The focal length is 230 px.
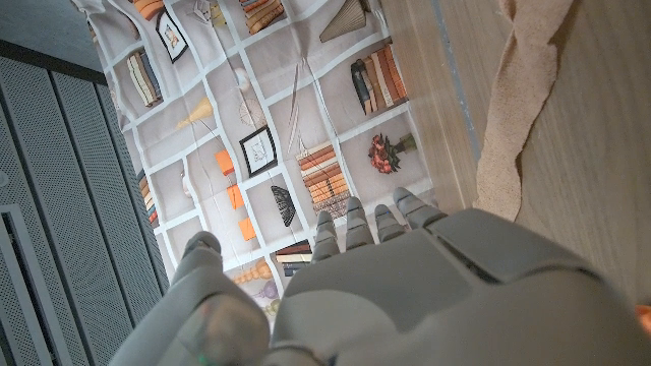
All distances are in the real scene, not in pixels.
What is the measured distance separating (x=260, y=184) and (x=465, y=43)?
53.2cm

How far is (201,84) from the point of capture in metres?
0.66

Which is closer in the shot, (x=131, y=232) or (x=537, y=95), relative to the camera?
(x=537, y=95)

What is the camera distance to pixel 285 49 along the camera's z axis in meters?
0.60

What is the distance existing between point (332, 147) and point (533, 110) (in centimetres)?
44.1

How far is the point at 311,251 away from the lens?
2.049ft

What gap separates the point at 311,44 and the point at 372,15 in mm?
161

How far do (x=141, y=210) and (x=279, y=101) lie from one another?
1.27 metres

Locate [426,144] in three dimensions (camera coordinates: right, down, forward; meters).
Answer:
(0.238, -0.090, 0.509)

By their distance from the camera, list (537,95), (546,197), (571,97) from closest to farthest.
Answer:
(571,97)
(537,95)
(546,197)

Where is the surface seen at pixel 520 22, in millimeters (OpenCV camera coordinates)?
(136, -104, 154)

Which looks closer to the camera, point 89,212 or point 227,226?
point 227,226

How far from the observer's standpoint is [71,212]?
1.10 metres

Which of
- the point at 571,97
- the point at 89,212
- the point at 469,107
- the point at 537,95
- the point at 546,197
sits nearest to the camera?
the point at 571,97

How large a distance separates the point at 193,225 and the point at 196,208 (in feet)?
0.16

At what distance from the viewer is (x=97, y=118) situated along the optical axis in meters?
1.29

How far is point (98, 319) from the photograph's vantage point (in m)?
1.11

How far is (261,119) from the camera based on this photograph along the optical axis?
2.075 feet

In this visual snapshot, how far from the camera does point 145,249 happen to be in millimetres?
1347

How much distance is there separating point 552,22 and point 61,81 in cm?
189.1

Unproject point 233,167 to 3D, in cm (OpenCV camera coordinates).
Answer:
(-25.4, -5.7, 66.0)

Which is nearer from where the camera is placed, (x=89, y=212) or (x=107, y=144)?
(x=89, y=212)

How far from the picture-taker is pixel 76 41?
45.77 inches
